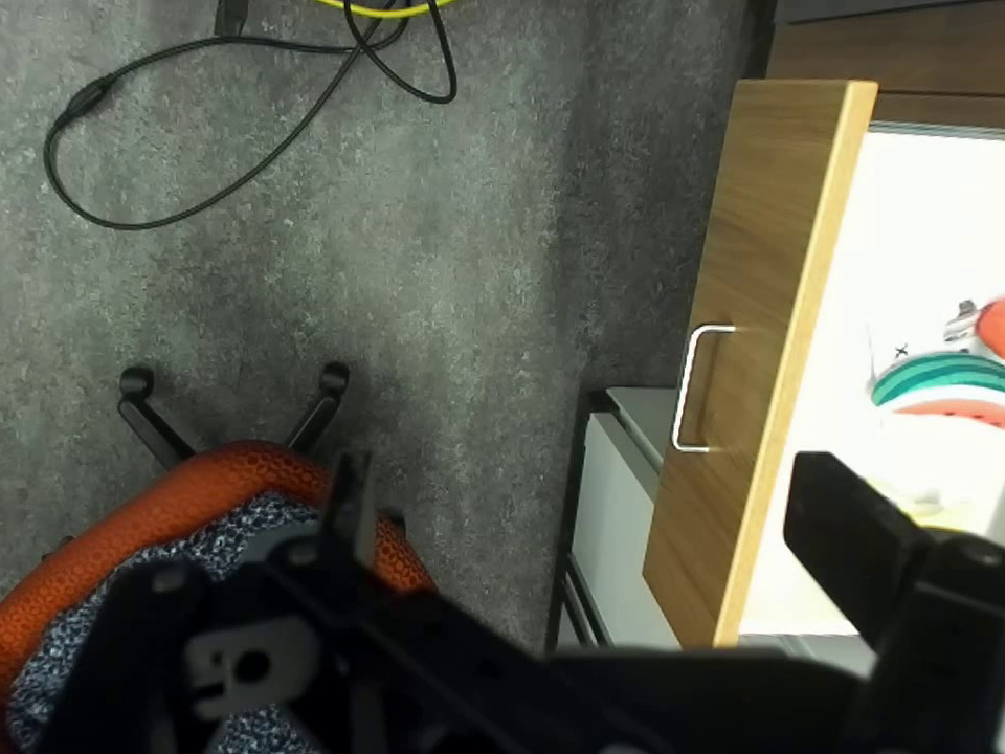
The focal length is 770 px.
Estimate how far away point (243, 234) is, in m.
1.33
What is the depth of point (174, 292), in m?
1.36
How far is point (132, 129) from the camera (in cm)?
125.3
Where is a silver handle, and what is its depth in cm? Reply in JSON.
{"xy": [705, 328], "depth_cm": 58.3}
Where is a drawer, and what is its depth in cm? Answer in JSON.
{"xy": [798, 122], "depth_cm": 50.0}
